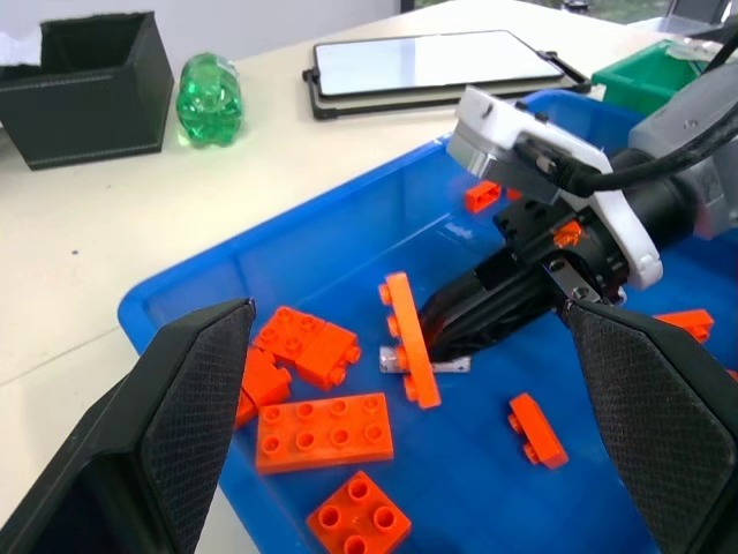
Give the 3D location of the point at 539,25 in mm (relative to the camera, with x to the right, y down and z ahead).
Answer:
(264, -387, 677)

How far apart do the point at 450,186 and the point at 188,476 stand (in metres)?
0.281

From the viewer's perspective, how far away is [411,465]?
200mm

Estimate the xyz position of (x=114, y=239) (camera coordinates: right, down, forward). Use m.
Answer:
(-0.189, -0.031, 0.339)

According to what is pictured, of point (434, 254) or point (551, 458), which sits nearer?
point (551, 458)

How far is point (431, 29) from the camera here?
2.217ft

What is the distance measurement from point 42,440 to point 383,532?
0.178 metres

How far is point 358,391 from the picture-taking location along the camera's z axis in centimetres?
22.9

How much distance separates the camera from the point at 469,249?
0.304m

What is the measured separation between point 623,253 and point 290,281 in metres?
0.168

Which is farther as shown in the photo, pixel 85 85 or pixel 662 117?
pixel 85 85

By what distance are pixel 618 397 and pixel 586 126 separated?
330 mm

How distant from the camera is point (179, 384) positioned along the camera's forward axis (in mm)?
66

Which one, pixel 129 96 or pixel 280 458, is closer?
pixel 280 458

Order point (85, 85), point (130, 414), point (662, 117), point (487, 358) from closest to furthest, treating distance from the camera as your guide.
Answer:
point (130, 414)
point (662, 117)
point (487, 358)
point (85, 85)

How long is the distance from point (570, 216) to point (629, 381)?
123 mm

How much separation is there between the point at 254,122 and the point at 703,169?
15.90 inches

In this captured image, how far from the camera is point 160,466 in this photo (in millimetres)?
61

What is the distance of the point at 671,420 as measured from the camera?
6.7 cm

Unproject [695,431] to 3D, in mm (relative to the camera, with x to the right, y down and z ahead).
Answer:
(46, 21, 62)

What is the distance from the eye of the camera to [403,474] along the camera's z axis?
19.7 cm

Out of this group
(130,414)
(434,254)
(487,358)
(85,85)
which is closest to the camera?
(130,414)

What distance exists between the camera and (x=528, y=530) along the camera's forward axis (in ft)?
0.588
